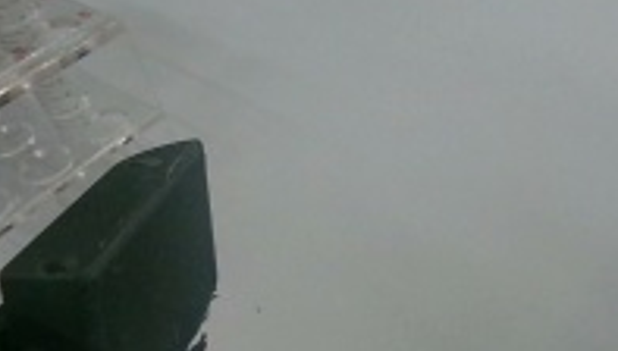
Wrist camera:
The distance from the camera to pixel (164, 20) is 14.3 inches.
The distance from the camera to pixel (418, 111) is 11.0 inches.
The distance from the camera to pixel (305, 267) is 9.2 inches.
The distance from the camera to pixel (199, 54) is 13.2 inches.
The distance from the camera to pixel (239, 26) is 13.7 inches.
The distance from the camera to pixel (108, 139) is 11.1 inches.
